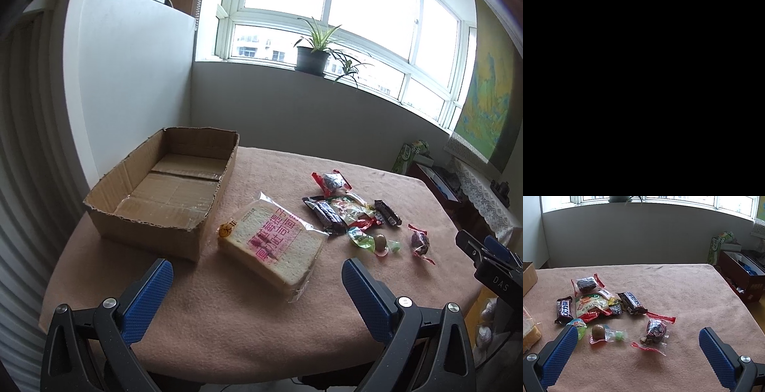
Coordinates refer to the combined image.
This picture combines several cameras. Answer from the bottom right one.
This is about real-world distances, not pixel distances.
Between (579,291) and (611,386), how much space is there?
0.254 metres

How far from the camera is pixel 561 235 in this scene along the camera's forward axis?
760 mm

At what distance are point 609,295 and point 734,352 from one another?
0.980 ft

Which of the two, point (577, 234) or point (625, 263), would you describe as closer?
point (577, 234)

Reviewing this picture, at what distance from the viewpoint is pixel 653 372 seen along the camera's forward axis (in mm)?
197

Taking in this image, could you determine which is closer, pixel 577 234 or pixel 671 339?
pixel 671 339

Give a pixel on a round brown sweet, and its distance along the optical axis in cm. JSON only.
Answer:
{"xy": [600, 332], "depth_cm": 23.8}

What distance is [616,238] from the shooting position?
82.3 centimetres

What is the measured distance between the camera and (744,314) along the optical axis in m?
0.289

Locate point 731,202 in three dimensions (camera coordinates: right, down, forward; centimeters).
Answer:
(114.8, -114.6, 134.5)

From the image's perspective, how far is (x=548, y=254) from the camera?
2.669ft

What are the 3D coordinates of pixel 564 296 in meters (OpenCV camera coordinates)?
(-0.200, 0.008, 0.332)

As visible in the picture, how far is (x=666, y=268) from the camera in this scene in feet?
1.499

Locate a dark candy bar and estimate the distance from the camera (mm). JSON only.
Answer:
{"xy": [633, 303], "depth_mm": 290}

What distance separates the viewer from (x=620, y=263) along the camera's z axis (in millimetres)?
928

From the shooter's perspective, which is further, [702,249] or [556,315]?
[702,249]

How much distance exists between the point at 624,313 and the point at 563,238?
76.9 centimetres

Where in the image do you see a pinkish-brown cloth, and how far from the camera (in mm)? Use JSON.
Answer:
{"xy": [684, 297], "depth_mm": 347}

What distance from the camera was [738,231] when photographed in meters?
0.844

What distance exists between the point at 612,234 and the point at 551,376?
0.859 meters

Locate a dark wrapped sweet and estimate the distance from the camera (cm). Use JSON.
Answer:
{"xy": [656, 332], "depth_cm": 22.6}
